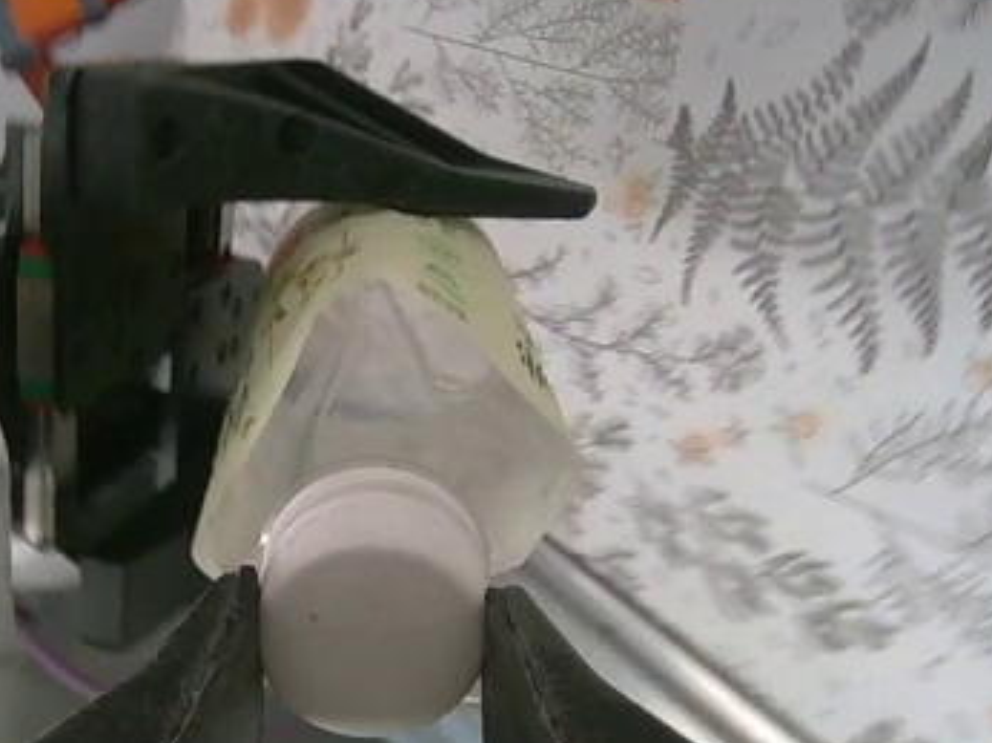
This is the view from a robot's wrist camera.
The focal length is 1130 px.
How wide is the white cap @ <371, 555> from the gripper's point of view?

27mm

